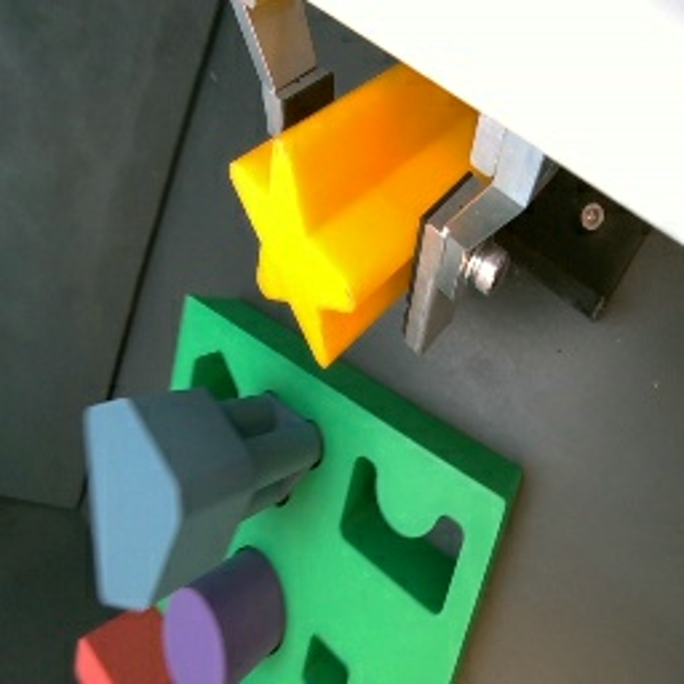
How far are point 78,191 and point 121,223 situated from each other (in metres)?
0.038

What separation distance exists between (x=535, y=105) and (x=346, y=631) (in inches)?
8.78

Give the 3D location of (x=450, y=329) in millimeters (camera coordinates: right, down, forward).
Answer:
(69, -7, 248)

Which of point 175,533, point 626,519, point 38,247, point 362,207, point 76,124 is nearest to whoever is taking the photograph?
point 362,207

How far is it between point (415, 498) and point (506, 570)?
0.071m

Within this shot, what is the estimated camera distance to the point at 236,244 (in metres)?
0.340

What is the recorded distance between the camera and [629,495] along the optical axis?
0.201 m

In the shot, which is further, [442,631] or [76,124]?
[76,124]

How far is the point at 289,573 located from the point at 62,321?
0.304m

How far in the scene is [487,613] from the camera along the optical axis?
23.8cm

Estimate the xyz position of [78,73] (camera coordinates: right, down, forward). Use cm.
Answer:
(-20.7, -16.5, 33.5)

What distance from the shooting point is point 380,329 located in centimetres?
27.2

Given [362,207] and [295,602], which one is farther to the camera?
[295,602]

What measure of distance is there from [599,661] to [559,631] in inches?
0.73

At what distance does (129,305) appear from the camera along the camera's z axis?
40.9 cm

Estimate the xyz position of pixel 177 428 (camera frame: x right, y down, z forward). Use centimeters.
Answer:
(-6.4, 2.6, 17.0)

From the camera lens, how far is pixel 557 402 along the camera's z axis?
218mm

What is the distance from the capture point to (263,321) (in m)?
0.303

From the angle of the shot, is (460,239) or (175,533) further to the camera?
(175,533)

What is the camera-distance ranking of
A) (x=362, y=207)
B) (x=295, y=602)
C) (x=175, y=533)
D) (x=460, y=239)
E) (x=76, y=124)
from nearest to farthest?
(x=460, y=239)
(x=362, y=207)
(x=175, y=533)
(x=295, y=602)
(x=76, y=124)

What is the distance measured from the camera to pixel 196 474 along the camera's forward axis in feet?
0.523

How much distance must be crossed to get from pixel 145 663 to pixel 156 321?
0.217 metres

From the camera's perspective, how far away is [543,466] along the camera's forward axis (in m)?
0.221
